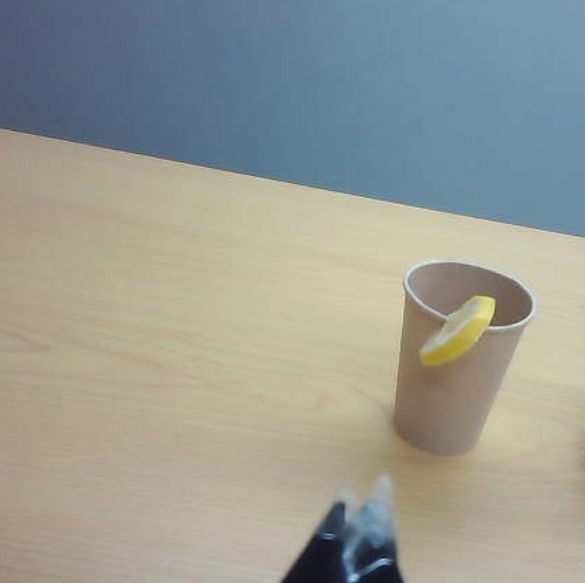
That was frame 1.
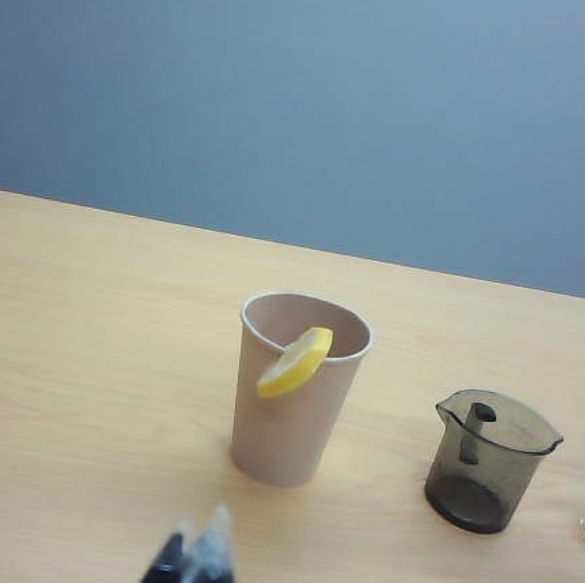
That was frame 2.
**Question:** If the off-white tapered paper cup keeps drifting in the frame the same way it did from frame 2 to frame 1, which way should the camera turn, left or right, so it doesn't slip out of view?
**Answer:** right

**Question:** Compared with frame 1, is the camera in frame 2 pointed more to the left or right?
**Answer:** right

